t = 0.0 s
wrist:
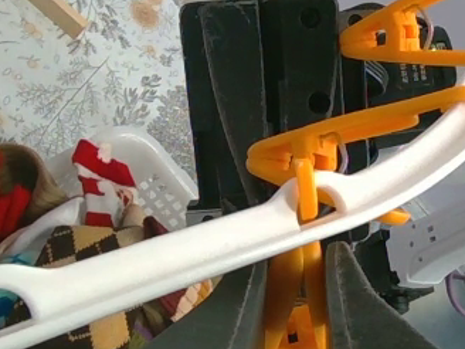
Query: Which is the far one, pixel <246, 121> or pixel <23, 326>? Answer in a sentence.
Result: Pixel <246, 121> is the more distant one.
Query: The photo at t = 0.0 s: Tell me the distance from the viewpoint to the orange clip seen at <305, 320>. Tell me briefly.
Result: Roughly 13.7 centimeters from the viewpoint.
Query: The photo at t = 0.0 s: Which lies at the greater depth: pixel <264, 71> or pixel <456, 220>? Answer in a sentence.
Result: Pixel <456, 220>, it's more distant.
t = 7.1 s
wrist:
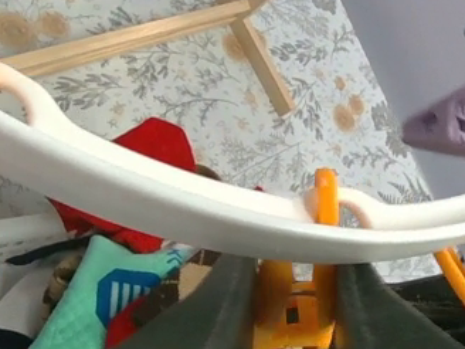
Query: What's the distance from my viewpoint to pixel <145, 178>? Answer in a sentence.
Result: The camera is 9.6 centimeters from pixel <145, 178>.
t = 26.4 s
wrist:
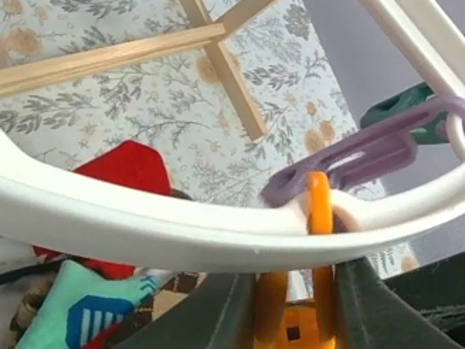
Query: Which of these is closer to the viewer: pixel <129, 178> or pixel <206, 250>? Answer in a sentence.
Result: Pixel <206, 250> sits closer.
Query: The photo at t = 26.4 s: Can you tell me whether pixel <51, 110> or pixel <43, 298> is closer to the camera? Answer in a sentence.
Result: Pixel <43, 298> is nearer the lens.
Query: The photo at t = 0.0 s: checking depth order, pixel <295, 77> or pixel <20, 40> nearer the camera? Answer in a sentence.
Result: Pixel <295, 77> is closer.
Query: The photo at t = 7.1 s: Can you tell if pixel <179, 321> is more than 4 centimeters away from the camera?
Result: Yes
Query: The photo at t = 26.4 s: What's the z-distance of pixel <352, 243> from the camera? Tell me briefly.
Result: Maybe 11.3 centimeters.
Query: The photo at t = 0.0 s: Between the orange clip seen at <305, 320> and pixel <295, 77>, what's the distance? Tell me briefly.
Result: 11.0 centimeters
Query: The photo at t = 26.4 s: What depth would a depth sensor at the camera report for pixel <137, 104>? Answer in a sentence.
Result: That's 67.0 centimeters.
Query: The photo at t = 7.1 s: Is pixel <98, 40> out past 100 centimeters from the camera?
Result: No
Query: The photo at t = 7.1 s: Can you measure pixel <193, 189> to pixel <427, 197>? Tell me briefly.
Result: Around 83.8 centimeters, point to point.
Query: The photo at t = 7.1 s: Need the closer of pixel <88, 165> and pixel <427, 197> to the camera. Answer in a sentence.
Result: Pixel <88, 165> is the nearer one.
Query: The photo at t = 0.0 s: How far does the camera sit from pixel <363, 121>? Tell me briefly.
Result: 15.2 centimeters.
